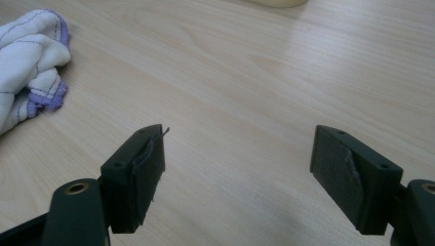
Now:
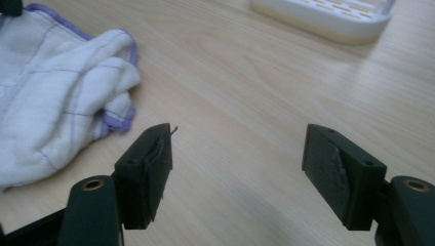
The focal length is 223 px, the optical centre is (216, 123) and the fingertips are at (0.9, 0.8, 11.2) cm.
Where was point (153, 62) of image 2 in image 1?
[87, 40]
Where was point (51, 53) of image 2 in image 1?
out of view
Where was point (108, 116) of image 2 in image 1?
[34, 94]
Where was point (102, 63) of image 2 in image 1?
[19, 39]
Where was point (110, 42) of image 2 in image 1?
[30, 20]
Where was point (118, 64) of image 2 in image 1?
[39, 39]
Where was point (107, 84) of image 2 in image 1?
[26, 59]
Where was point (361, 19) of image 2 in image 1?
out of view
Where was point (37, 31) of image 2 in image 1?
out of view
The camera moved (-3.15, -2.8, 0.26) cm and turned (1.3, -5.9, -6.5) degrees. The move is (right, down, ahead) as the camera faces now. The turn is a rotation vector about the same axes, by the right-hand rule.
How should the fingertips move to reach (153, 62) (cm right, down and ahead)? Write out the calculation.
Same point in image 1: (87, 40)
Lens distortion: small
Without the rotation = (87, 40) rotated by (-1.3, 5.9, 6.5) degrees = (126, 38)
Shift in x = 126 − 153 = -27 px
Pixels from centre = 126 − 216 = -90 px
Depth = (focal length × move right − pixels from centre × move ahead) / shift = (223 × (-3.15) − (-90) × 0.26) / (-27) = (-702.45 − (-23.4)) / (-27) = -679.05 / (-27) = 25.1 cm
Right of the camera = (x − centre x) × depth / focal length = (153 − 216) × 25.1 / 223 = -7.1 cm
Down from the camera = (y − centre y) × depth / focal length = (62 − 123) × 25.1 / 223 = -6.9 cm
From the fingertips = (right, down, depth) − fingertips = (-7.1, -6.9, 25.1) − (0.9, 0.8, 11.2) = (-8.0, -7.7, 13.9) cm
Between the fingers? no
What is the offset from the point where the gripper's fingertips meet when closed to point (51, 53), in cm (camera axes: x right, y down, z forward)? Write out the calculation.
Same point in image 1: out of view, so can't triangulate
Estimated depth ≈ 21.5 cm
Right of the camera = (x − centre x) × depth / focal length = (51 − 216) × 21.5 / 223 = -15.9 cm
Down from the camera = (y − centre y) × depth / focal length = (53 − 123) × 21.5 / 223 = -6.7 cm
From the fingertips = (right, down, depth) − fingertips = (-15.9, -6.7, 21.5) − (0.9, 0.8, 11.2) = (-16.8, -7.5, 10.3) cm
Between the fingers? no
